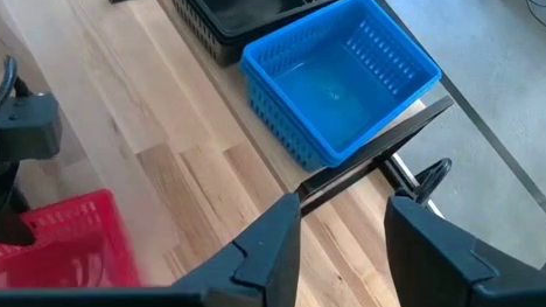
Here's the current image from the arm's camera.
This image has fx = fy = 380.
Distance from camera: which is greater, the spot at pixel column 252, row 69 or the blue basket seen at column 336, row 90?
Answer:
the blue basket seen at column 336, row 90
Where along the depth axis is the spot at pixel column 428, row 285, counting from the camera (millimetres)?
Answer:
74 millimeters
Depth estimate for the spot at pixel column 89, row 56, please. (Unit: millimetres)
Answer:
495 millimeters
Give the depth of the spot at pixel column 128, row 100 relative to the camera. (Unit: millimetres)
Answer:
485 millimeters
